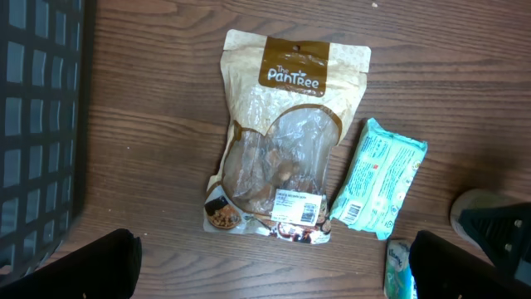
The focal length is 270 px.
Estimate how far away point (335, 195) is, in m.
0.33
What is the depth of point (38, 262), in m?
0.23
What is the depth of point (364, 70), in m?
0.29
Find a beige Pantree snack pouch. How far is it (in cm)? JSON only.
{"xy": [295, 81], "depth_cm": 28.0}
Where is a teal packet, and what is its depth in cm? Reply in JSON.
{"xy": [390, 154], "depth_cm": 29.2}
